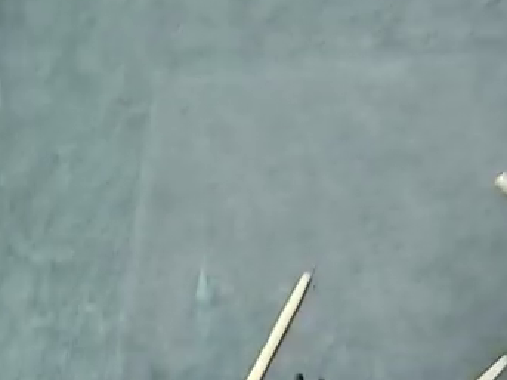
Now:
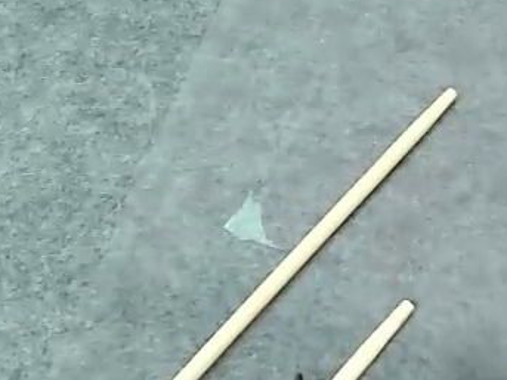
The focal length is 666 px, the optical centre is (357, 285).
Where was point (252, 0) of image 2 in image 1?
[153, 227]
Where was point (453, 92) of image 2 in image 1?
[308, 273]
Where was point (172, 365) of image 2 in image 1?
out of view
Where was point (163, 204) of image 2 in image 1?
out of view
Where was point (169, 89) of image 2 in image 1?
[112, 311]
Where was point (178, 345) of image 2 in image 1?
out of view
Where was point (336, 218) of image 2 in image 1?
out of view
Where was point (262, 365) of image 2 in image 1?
out of view
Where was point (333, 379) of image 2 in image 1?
out of view
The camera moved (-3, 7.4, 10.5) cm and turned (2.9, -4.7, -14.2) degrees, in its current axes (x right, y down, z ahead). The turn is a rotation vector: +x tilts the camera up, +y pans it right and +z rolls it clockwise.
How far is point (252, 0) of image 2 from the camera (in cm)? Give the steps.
Match in image 1: (153, 227)
Lens distortion: small
Corrected for the turn = (153, 227) rotated by (-2.9, 4.7, 14.2) degrees = (227, 221)
Disparity in y = 221 - 0 = 221 px
Pixels from centre = 221 - 285 = -64 px
Depth = (focal length * move down - pixels from centre * move ahead) / disparity = (666 * 7.4 - (-64) * 10.5) / 221 = (4928.4 - (-672)) / 221 = 5600.4 / 221 = 25.3 cm
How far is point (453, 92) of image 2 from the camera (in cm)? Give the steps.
Match in image 1: (308, 273)
Lens distortion: small
Corrected for the turn = (308, 273) rotated by (-2.9, 4.7, 14.2) degrees = (362, 301)
Disparity in y = 301 - 92 = 209 px
Pixels from centre = 301 - 285 = 16 px
Depth = (focal length * move down - pixels from centre * move ahead) / disparity = (666 * 7.4 - 16 * 10.5) / 209 = (4928.4 - 168) / 209 = 4760.4 / 209 = 22.8 cm
